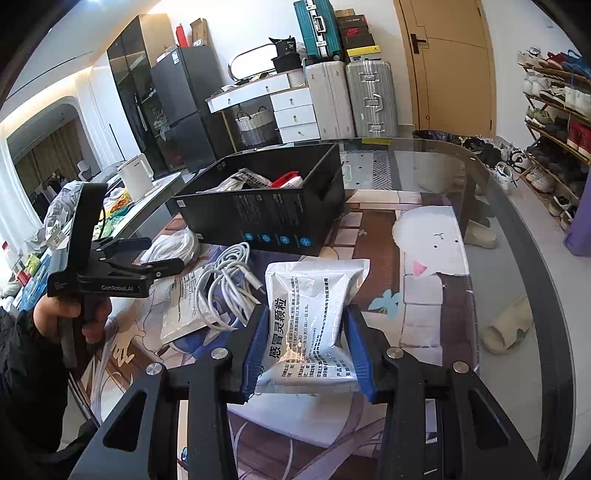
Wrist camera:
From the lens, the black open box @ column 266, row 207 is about 0.196 metres away.
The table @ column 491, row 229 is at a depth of 0.198 metres.
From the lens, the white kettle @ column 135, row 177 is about 0.866 metres away.
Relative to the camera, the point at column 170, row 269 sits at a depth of 0.216 metres.
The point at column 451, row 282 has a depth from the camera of 0.165 metres.
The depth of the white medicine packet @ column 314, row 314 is 0.113 metres.
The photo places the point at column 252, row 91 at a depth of 1.526 metres.
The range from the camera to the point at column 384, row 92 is 1.287 metres.
